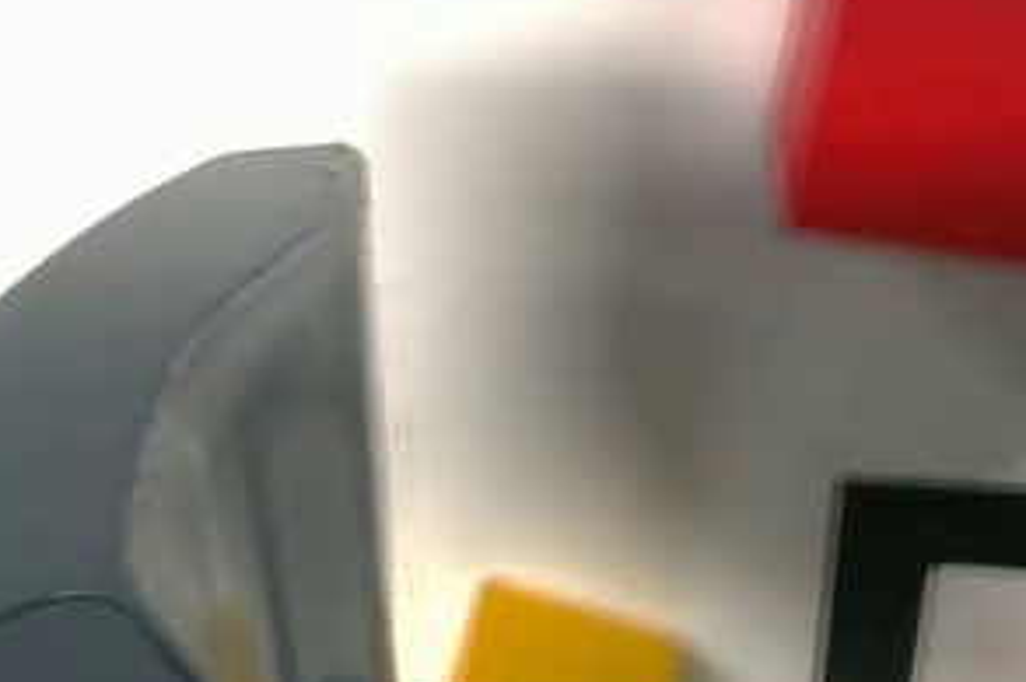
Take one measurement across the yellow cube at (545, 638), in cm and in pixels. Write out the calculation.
True size ≈ 4.3 cm
Edges: (462, 634), (683, 645)
Size in the image = √((683 − 462)² + (645 − 634)²) = 221 px
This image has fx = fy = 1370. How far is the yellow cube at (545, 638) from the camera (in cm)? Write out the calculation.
Distance from the camera = focal length × true size / size in the image = 1370 × 4.3 / 221 = 26.7 cm
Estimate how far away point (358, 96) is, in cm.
23.2
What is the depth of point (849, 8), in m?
0.168
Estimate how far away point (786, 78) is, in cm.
20.4
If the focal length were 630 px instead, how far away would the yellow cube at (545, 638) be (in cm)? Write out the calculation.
Distance from the camera = focal length × true size / size in the image = 630 × 4.3 / 221 = 12.3 cm
